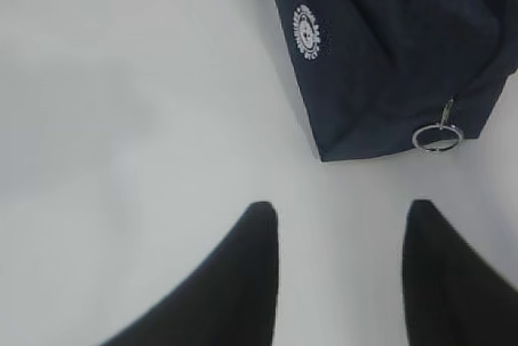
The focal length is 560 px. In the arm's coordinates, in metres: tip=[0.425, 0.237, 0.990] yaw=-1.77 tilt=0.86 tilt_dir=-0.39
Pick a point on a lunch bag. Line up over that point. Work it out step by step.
Lunch bag: pixel (400, 9)
Where the gripper would land: (249, 335)
Gap right in the picture ≈ 0.041 m
Gap up in the picture ≈ 0.116 m
Picture right, in the arm's axes = (cos(yaw), sin(yaw)) = (cos(-1.77), sin(-1.77)) = (-0.198, -0.980)
Picture up, in the arm's axes = (-sin(yaw), cos(yaw)) = (0.980, -0.198)
Move = gap right × picture right + gap up × picture up = 0.041 × (-0.198, -0.980) + 0.116 × (0.980, -0.198) = (0.106, -0.063) m
New position = tip + move = (0.425, 0.237) + (0.106, -0.063) = (0.531, 0.174) m
Distance to move = √(0.106² + (-0.063)²) = 0.123 m
Already lined up (within 0.02 m)? 0.123 ≥ 0.02, so no
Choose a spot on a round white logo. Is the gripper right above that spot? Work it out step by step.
Round white logo: pixel (309, 31)
Where the gripper would land: (249, 335)
Gap right in the picture ≈ 0.015 m
Gap up in the picture ≈ 0.153 m
Picture right, in the arm's axes = (cos(yaw), sin(yaw)) = (cos(-1.77), sin(-1.77)) = (-0.198, -0.980)
Picture up, in the arm's axes = (-sin(yaw), cos(yaw)) = (0.980, -0.198)
Move = gap right × picture right + gap up × picture up = 0.015 × (-0.198, -0.980) + 0.153 × (0.980, -0.198) = (0.147, -0.045) m
New position = tip + move = (0.425, 0.237) + (0.147, -0.045) = (0.572, 0.192) m
Distance to move = √(0.147² + (-0.045)²) = 0.154 m
Lined up (within 0.02 m)? 0.154 ≥ 0.02, so no
